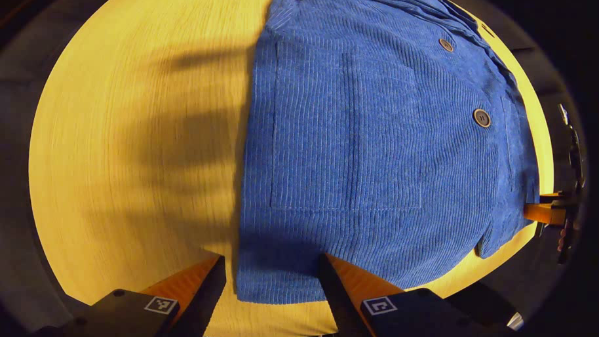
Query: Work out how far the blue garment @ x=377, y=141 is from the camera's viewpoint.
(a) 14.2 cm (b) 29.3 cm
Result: (a)
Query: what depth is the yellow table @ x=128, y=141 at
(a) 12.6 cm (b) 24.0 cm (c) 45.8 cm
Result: (a)
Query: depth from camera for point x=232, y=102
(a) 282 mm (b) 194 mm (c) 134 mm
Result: (c)
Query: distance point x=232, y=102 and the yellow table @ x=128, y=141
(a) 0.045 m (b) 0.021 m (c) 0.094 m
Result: (c)
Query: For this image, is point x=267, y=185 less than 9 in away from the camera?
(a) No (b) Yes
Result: (b)
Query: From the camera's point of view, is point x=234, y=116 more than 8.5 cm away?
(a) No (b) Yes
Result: (b)
